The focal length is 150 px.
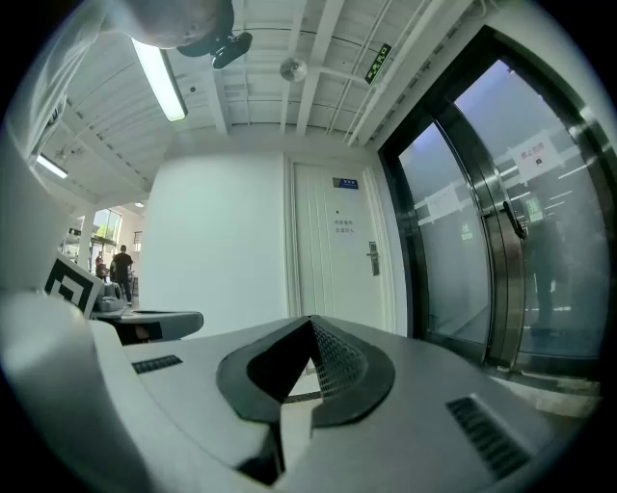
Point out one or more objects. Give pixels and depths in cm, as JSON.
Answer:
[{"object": "white door", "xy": [333, 280], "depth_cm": 124.7}, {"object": "blue plate", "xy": [344, 182], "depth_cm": 145.3}]

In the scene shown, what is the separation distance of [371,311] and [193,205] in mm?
1906

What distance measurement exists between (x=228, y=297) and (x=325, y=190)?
4.240 ft

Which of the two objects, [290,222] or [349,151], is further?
[349,151]

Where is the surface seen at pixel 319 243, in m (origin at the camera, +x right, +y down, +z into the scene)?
(0.075, -0.023, 1.283)

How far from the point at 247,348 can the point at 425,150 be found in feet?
6.069

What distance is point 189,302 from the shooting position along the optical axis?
0.921m

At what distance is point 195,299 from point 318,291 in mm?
1021

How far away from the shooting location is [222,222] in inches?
43.10

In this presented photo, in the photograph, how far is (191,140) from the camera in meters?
1.147

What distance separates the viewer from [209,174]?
1137mm

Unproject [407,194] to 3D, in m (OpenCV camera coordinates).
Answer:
(1.066, -0.564, 1.396)

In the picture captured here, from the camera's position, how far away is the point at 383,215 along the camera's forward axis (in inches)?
55.77

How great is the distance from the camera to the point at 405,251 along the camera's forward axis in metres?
1.366

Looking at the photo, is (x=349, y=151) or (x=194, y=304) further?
(x=349, y=151)

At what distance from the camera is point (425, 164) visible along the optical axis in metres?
1.114

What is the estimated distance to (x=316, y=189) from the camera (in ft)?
4.506

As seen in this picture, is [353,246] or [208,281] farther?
[353,246]
